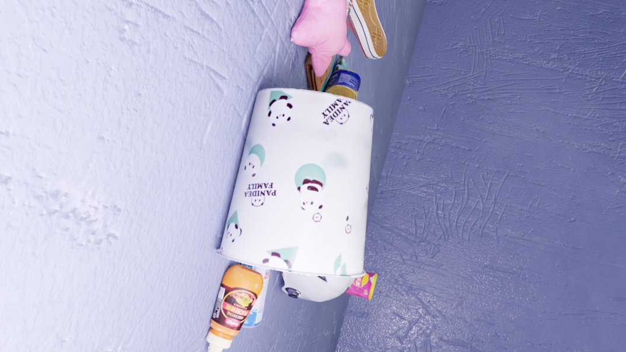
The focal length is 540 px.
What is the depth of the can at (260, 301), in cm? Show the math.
Edges: (258, 266), (254, 327)
Actual size ≈ 10.9 cm
Apparent size = √((258 - 254)² + (327 - 266)²) = 61 px
Depth = focal length · actual size / apparent size = 540 · 10.9 / 61 = 96.5 cm
